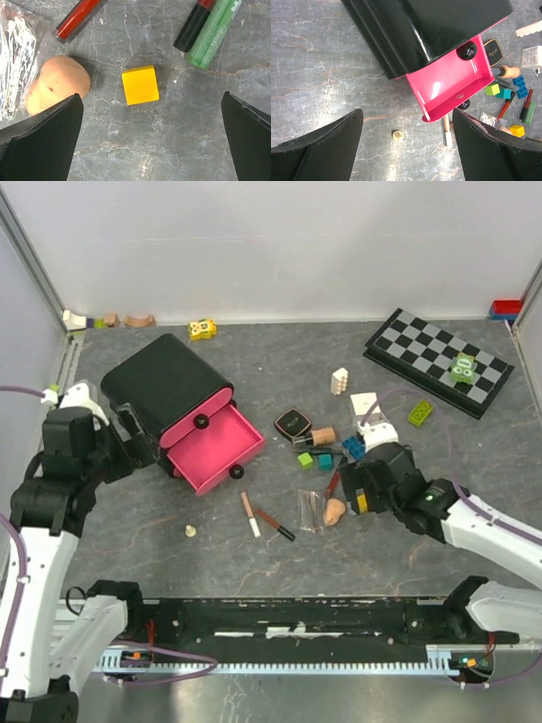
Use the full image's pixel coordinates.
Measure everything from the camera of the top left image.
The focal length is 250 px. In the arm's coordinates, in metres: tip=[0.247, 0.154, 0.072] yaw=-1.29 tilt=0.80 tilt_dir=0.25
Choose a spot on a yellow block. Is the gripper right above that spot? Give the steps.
Yellow block: pixel (140, 85)
Spot straight below the gripper: (150, 89)
Gap right in the image: about -0.008 m
Gap up in the image: about 0.003 m
Image right, in the arm's axes = (cos(yaw), sin(yaw)) = (cos(-1.29), sin(-1.29)) = (0.277, -0.961)
Image up, in the arm's axes = (-sin(yaw), cos(yaw)) = (0.961, 0.277)
Move = gap right * image right + gap up * image up = -0.008 * (0.277, -0.961) + 0.003 * (0.961, 0.277) = (0.001, 0.009) m
Goal = tip + move = (0.247, 0.154) + (0.001, 0.009) = (0.248, 0.163) m
Distance to move = sqrt(0.001^2 + 0.009^2) = 0.009 m
Lined up (within 0.02 m)? 0.009 < 0.02, so yes
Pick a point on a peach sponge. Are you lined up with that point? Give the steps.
Peach sponge: pixel (57, 83)
Spot straight below the gripper: (150, 89)
Gap right in the image: about -0.066 m
Gap up in the image: about 0.006 m
Image right, in the arm's axes = (cos(yaw), sin(yaw)) = (cos(-1.29), sin(-1.29)) = (0.277, -0.961)
Image up, in the arm's axes = (-sin(yaw), cos(yaw)) = (0.961, 0.277)
Move = gap right * image right + gap up * image up = -0.066 * (0.277, -0.961) + 0.006 * (0.961, 0.277) = (-0.013, 0.065) m
Goal = tip + move = (0.247, 0.154) + (-0.013, 0.065) = (0.234, 0.219) m
Distance to move = sqrt((-0.013)^2 + 0.065^2) = 0.066 m
Lined up (within 0.02 m)? 0.066 >= 0.02, so no
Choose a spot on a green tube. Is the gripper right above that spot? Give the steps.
Green tube: pixel (215, 28)
Spot straight below the gripper: (150, 89)
Gap right in the image: about 0.050 m
Gap up in the image: about 0.047 m
Image right, in the arm's axes = (cos(yaw), sin(yaw)) = (cos(-1.29), sin(-1.29)) = (0.277, -0.961)
Image up, in the arm's axes = (-sin(yaw), cos(yaw)) = (0.961, 0.277)
Move = gap right * image right + gap up * image up = 0.050 * (0.277, -0.961) + 0.047 * (0.961, 0.277) = (0.059, -0.035) m
Goal = tip + move = (0.247, 0.154) + (0.059, -0.035) = (0.306, 0.119) m
Distance to move = sqrt(0.059^2 + (-0.035)^2) = 0.069 m
Lined up (within 0.02 m)? 0.069 >= 0.02, so no
